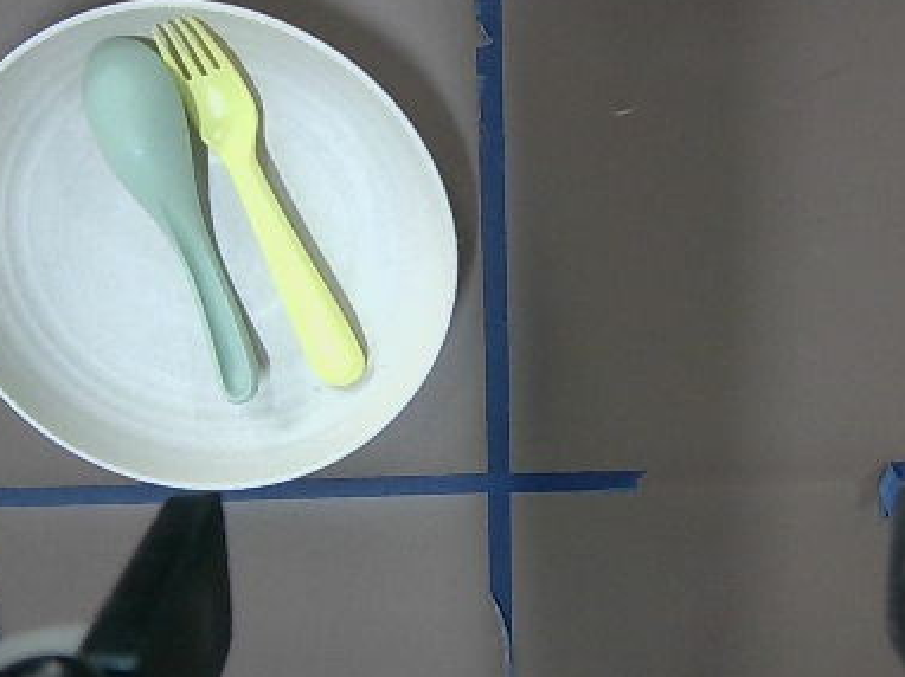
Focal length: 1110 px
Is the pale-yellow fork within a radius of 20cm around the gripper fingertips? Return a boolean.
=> false
